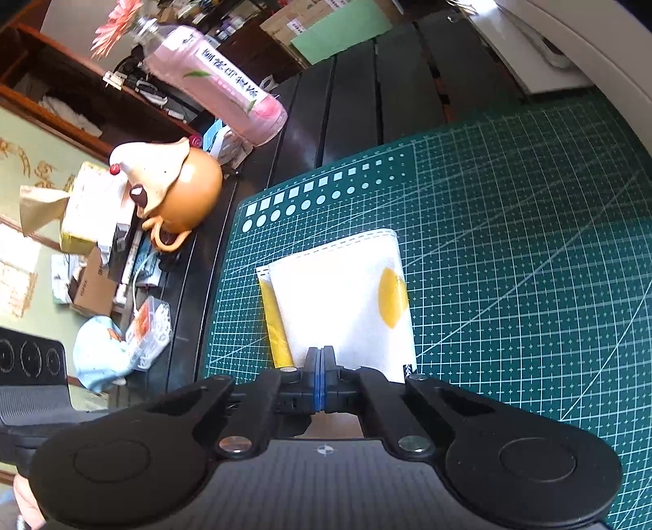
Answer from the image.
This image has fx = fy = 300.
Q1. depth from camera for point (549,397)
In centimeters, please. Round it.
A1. 10 cm

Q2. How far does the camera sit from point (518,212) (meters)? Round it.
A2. 0.13 m

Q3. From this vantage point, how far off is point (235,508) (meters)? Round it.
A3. 0.04 m

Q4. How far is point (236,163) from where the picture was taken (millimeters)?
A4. 338 mm

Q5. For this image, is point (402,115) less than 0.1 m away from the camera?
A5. no

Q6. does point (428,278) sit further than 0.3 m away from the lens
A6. no

